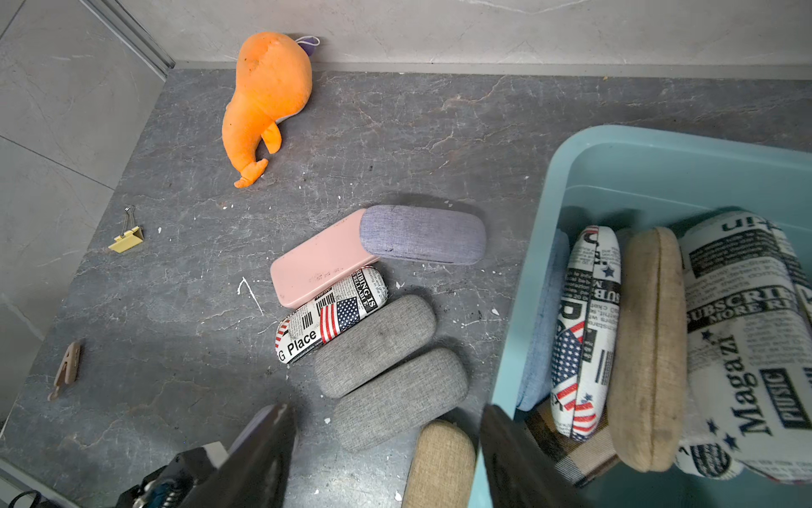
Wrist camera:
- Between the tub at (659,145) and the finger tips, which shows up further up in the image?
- the tub at (659,145)
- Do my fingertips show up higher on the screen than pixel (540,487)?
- yes
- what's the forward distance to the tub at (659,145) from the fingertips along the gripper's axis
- about 14.0 cm
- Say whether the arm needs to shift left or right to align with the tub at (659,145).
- right
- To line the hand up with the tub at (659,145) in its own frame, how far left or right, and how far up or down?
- right 17.9 cm, up 6.4 cm
